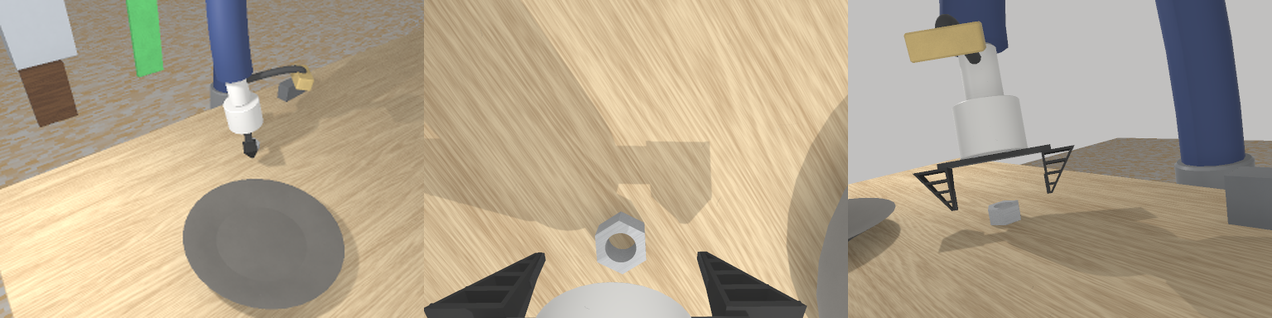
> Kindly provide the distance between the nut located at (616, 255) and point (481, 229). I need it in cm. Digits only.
9.9
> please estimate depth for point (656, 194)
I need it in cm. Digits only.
17.2
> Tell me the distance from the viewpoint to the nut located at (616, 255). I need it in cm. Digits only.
17.0
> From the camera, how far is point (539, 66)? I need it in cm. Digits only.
16.1
